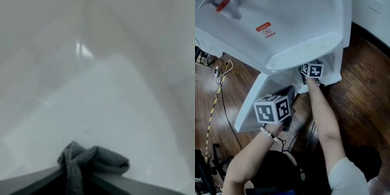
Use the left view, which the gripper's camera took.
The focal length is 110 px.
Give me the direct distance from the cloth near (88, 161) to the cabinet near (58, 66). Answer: roughly 110 mm
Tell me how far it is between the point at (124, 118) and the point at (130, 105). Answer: The distance is about 15 mm.
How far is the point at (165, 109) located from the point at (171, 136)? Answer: Somewhere around 30 mm.
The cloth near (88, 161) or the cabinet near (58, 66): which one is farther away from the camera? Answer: The cabinet sits farther back.
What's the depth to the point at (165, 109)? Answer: I'd say 116 mm.
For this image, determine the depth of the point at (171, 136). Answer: About 113 mm from the camera.
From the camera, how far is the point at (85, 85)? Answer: Estimated at 125 mm.
